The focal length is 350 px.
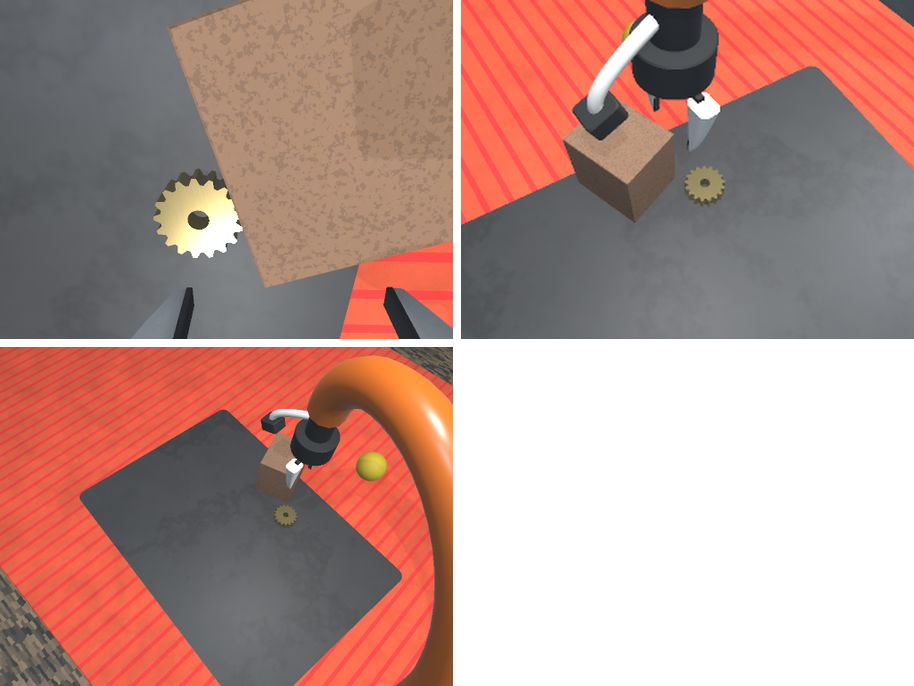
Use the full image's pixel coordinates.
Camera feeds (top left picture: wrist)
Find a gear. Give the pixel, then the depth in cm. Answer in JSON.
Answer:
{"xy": [193, 225], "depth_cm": 20.0}

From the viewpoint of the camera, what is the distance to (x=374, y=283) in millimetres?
220

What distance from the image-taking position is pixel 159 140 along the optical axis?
19.7 centimetres

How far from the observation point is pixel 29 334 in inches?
10.08

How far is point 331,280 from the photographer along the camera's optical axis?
0.221m

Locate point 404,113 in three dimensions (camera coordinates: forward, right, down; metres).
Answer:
(0.085, 0.045, -0.014)

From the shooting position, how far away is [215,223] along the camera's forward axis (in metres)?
0.195

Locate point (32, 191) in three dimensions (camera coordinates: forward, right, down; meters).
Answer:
(0.215, -0.114, 0.013)

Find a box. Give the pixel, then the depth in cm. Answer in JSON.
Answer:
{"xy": [392, 107], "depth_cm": 8.5}

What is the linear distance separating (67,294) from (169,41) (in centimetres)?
18.0

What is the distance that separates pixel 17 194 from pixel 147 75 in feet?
0.360

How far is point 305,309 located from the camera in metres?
0.231

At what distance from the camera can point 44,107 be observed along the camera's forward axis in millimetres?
196

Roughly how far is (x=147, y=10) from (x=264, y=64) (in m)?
0.115

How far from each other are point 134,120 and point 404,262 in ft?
0.612

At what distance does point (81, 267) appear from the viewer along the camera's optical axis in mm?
232
